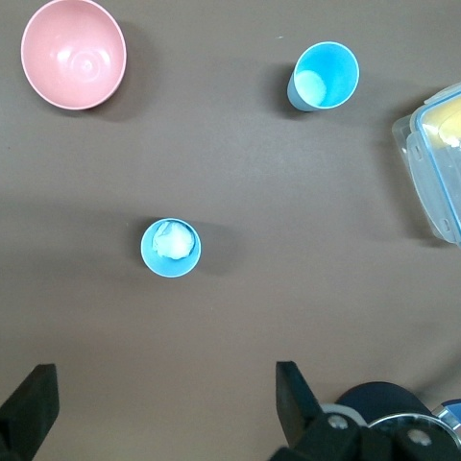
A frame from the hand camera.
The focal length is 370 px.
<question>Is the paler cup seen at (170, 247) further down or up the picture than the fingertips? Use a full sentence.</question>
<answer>In the picture, the paler cup seen at (170, 247) appears further up.</answer>
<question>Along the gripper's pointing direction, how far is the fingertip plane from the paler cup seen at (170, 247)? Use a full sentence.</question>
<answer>For the fingertips to be even with the paler cup seen at (170, 247), the arm must advance 368 mm.</answer>
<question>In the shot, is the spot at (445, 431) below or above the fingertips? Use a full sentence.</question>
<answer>In the shot, the spot at (445, 431) is below the fingertips.</answer>
